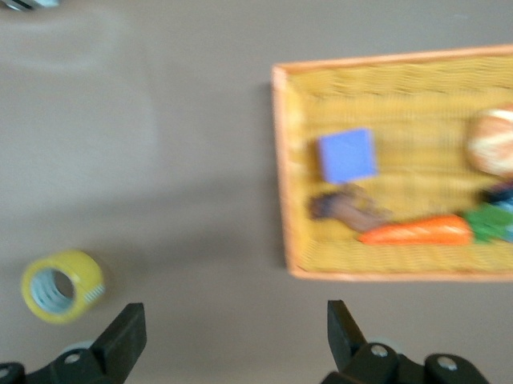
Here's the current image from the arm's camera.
finger-to-yellow tray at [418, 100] gap - 40.3 cm
the carrot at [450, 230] sideways distance from gripper - Right 27.5 cm
the carrot approach depth from the gripper tips - 25.3 cm
